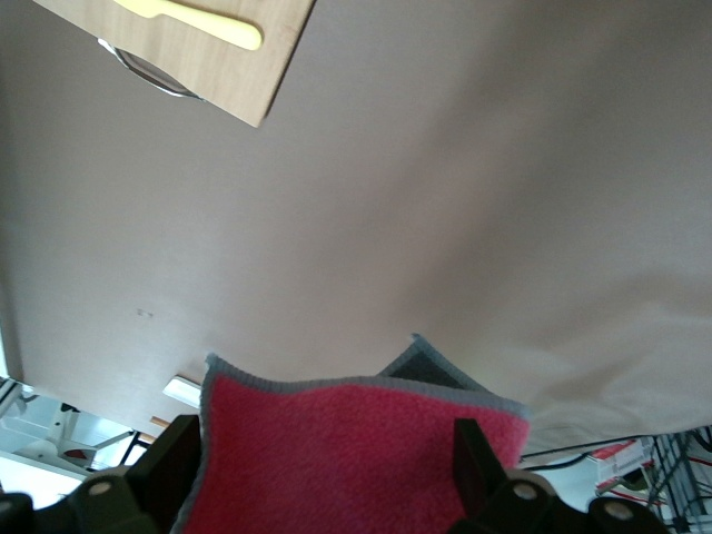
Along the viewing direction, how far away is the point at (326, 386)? About 16.8 centimetres.
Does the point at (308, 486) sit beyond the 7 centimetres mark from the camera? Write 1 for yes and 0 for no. 1
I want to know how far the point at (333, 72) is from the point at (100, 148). About 32.6 centimetres.
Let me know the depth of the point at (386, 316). About 67.7 centimetres.
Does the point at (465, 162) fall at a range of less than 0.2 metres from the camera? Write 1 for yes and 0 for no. 0
